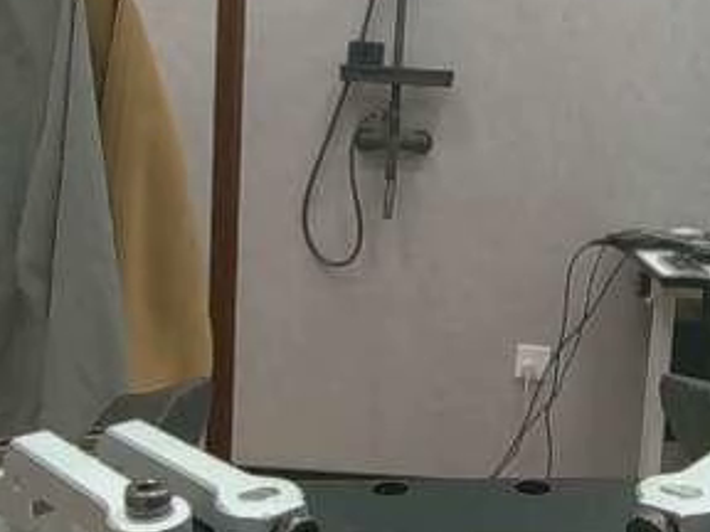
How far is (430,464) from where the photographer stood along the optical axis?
98.50 inches

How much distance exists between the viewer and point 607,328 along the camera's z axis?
242.7cm

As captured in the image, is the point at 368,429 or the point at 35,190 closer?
the point at 35,190

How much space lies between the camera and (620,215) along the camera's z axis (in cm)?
236.8

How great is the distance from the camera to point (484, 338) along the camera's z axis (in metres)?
2.45

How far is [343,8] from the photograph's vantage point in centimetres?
230.1

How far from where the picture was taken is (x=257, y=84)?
235.0 cm

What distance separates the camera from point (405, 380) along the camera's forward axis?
2.48m

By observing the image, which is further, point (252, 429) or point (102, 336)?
point (252, 429)

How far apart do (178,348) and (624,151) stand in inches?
63.90

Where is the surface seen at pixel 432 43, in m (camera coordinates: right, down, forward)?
(0.188, -0.540, 2.308)

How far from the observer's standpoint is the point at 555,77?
2.31 m

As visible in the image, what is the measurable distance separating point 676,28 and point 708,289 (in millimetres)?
738

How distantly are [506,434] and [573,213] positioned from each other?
58.9cm

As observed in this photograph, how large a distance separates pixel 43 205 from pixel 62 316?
0.308ft

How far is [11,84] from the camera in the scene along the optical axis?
0.85 metres

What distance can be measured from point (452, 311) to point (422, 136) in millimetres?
447

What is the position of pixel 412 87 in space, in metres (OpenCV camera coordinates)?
(0.141, -0.435, 2.329)

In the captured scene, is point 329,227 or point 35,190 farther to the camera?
point 329,227

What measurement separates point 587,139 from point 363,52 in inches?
23.26

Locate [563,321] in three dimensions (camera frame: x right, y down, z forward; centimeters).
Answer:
(52.0, 13.5, 242.9)
